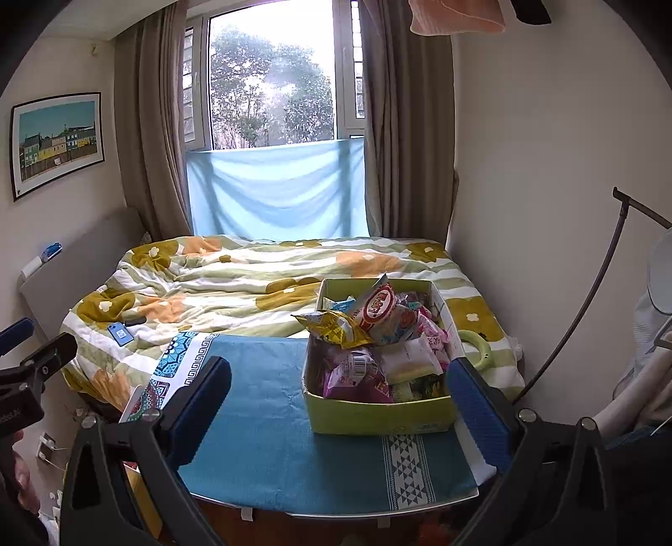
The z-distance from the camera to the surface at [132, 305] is 869 millimeters.
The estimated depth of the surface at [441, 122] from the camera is 1171 millimeters.
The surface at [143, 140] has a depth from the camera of 1148 millimeters.
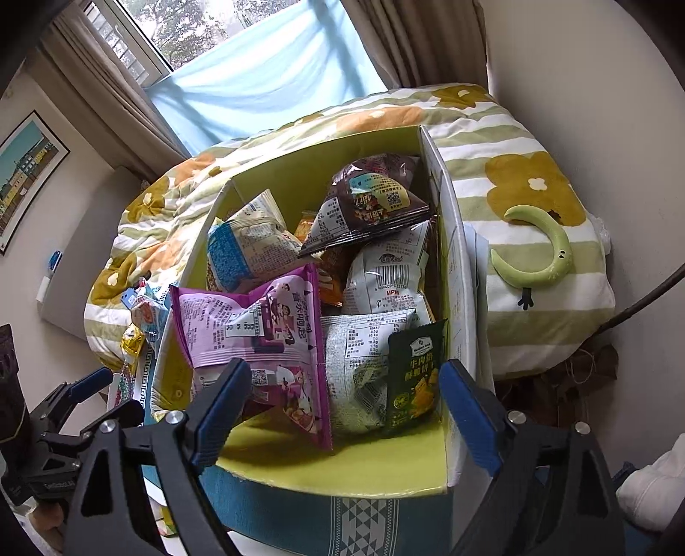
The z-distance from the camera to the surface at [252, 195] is 303 millimeters.
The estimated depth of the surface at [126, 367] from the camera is 403 millimeters.
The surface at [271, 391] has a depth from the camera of 143 millimeters.
